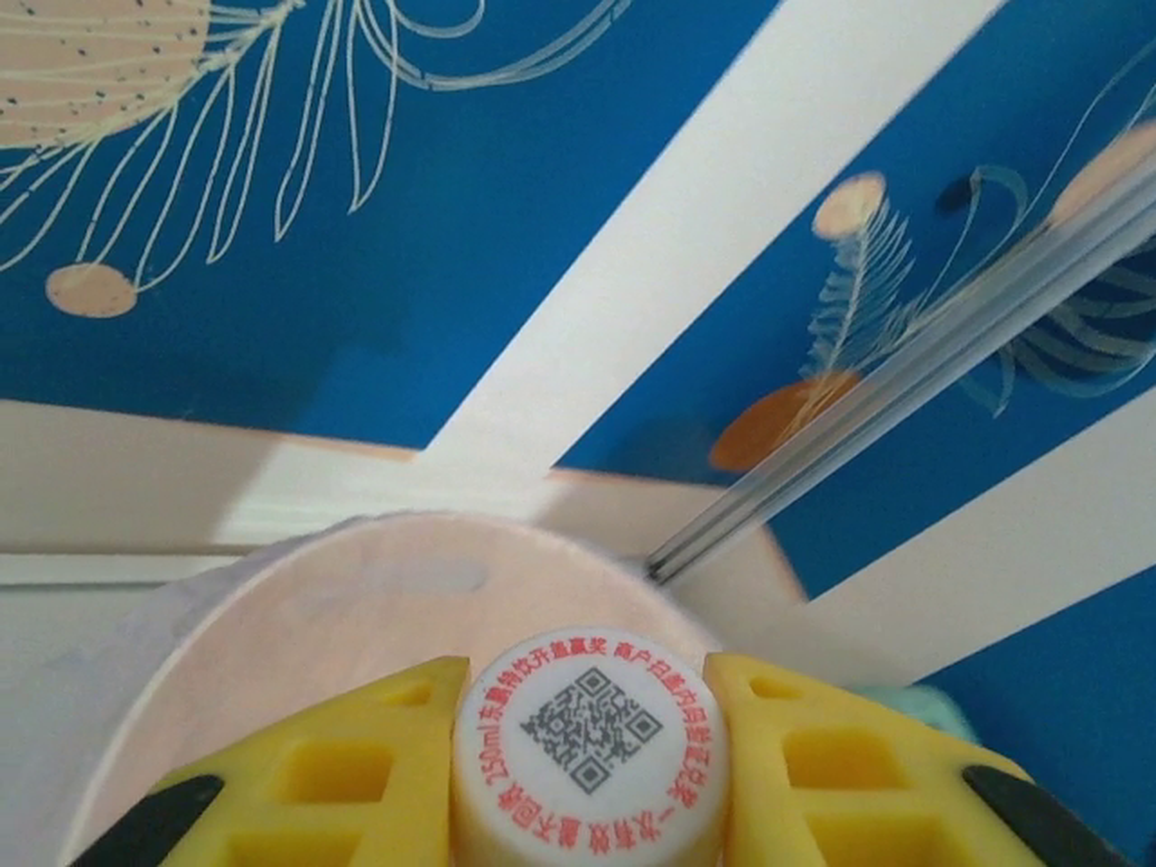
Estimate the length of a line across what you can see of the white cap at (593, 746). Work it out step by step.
Real size ≈ 2.7 cm
Edge pixels: (454, 746), (727, 746)
Size in pixels = 727 − 454 = 273 px
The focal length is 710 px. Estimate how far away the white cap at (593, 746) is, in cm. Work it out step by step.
Distance from the camera = focal length × real size / size in pixels = 710 × 2.7 / 273 = 7.0 cm
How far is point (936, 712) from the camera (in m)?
0.55
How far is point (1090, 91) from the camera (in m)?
0.46
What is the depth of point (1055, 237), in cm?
57.5
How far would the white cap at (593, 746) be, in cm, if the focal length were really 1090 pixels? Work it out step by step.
Distance from the camera = focal length × real size / size in pixels = 1090 × 2.7 / 273 = 10.8 cm
